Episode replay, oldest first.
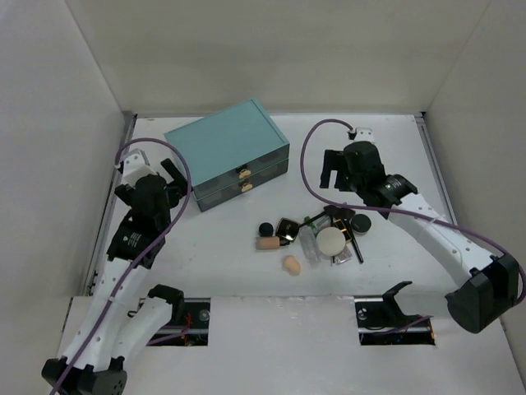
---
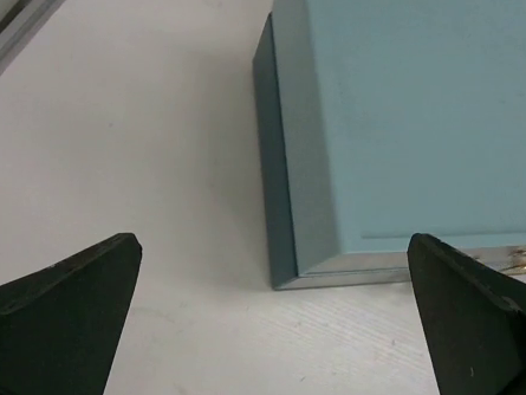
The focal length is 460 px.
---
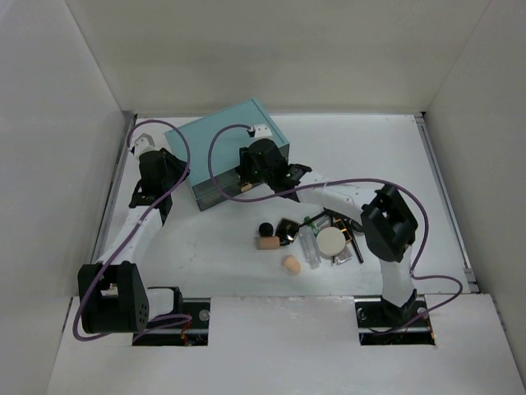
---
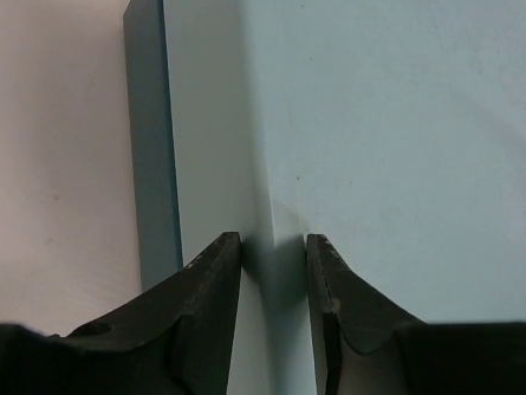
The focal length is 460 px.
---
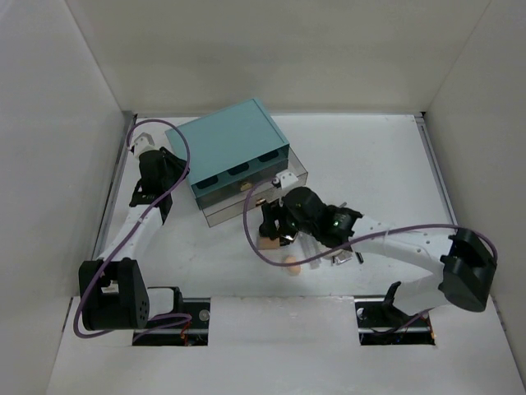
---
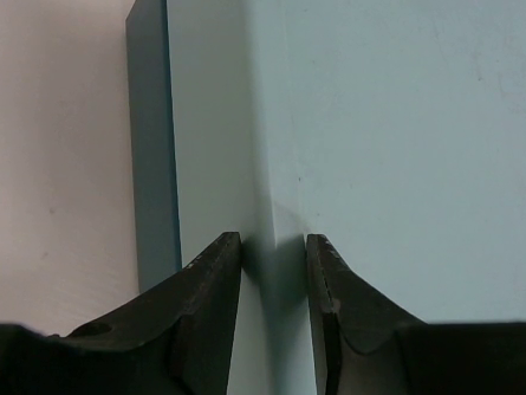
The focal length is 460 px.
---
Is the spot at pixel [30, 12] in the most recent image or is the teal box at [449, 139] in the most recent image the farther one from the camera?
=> The spot at pixel [30, 12] in the most recent image.
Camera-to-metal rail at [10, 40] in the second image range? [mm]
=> 428 millimetres.
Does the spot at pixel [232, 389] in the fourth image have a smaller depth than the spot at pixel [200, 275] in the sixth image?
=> Nope.
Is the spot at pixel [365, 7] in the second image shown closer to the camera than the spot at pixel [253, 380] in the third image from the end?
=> Nope.
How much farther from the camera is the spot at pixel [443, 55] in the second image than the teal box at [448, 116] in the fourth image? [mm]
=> 98 millimetres.
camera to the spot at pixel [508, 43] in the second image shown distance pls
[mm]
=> 328 millimetres.
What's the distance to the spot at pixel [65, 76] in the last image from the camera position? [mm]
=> 282 millimetres.
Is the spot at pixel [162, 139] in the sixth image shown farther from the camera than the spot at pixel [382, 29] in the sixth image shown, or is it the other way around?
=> The spot at pixel [162, 139] in the sixth image shown.
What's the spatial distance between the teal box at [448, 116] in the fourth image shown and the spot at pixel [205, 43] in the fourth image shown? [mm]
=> 117 millimetres.
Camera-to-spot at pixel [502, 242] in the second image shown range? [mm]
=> 269 millimetres.
